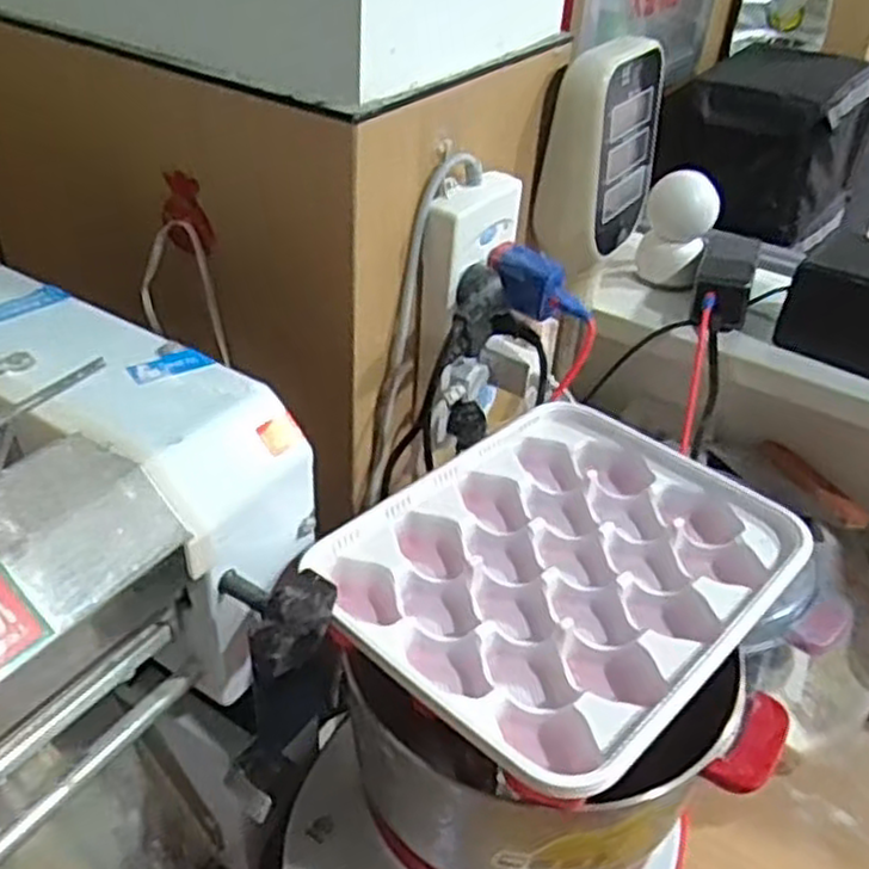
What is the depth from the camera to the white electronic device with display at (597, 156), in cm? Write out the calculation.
Edge pixels: (624, 37), (575, 277)
True size across the line of sight ≈ 22.2 cm
Size in the image = √((624 − 575)² + (277 − 37)²) = 245 px
Focal length ≈ 870 px
Distance from the camera = focal length × true size / size in the image = 870 × 22.2 / 245 = 78.8 cm
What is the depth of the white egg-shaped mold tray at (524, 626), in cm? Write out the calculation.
Edge pixels: (678, 452), (443, 723)
True size across the line of sight ≈ 22.9 cm
Size in the image = √((678 − 443)² + (723 − 452)²) = 359 px
Distance from the camera = focal length × true size / size in the image = 870 × 22.9 / 359 = 55.5 cm
